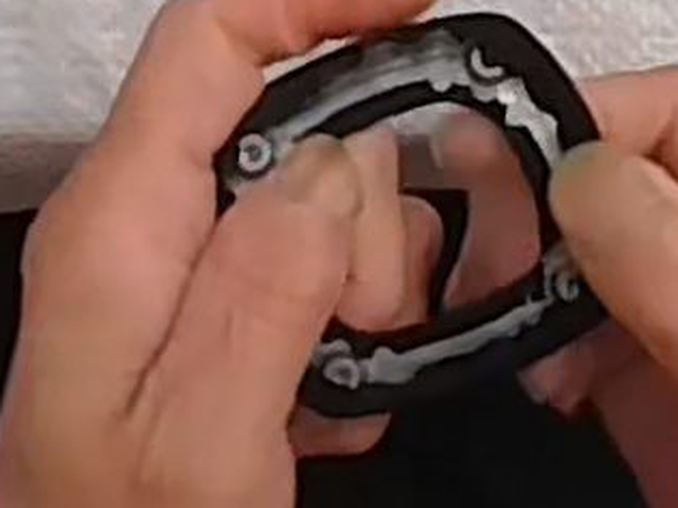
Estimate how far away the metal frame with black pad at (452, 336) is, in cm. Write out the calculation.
Opposite edges: (218, 207), (562, 65)
Physical span ≈ 6.0 cm
Span in pixels = sqrt((562 - 218)^2 + (207 - 65)^2) = 372 px
Focal length ≈ 1430 px
Depth = focal length * physical span / span in pixels = 1430 * 6.0 / 372 = 23.1 cm
